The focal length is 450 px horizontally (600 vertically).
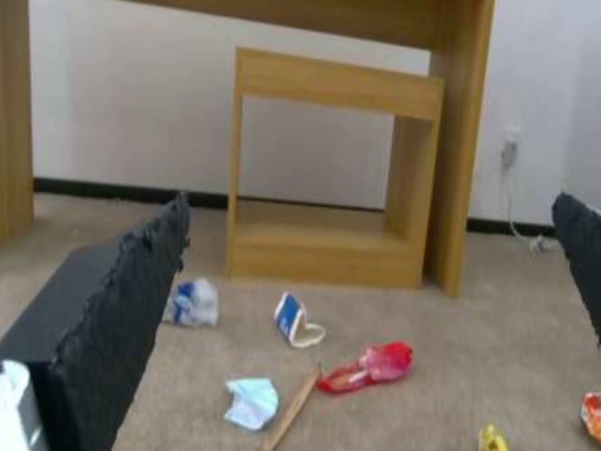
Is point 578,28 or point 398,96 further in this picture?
point 578,28

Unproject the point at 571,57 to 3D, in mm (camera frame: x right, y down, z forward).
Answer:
(1198, -556, 1849)

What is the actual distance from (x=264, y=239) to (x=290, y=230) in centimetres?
11.4

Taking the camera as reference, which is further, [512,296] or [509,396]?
[512,296]

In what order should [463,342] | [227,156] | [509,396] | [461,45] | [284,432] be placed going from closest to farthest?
[284,432], [509,396], [463,342], [461,45], [227,156]

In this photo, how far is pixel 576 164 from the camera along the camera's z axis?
1.942 m

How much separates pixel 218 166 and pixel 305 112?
385 mm

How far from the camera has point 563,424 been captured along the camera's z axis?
2.735 feet

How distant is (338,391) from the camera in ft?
2.802

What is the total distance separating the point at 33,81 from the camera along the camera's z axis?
1.695m

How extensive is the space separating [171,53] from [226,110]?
0.843 feet

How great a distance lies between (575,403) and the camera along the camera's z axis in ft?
2.939

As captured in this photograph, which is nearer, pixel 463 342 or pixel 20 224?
pixel 463 342

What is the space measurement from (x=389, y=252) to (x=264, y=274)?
0.365 metres

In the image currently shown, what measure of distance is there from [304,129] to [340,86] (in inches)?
24.11

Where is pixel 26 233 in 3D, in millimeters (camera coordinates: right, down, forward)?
(-818, 17, 1400)

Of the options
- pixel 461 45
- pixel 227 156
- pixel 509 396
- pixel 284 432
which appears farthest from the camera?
pixel 227 156

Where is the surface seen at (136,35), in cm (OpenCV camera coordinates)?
(-60.9, -53.4, 170.2)

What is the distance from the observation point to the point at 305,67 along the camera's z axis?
3.904 feet

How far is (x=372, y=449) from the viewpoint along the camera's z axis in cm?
74.1

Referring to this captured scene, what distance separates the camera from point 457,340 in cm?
108.0

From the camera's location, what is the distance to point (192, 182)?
1818mm

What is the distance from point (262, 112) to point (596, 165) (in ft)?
5.071
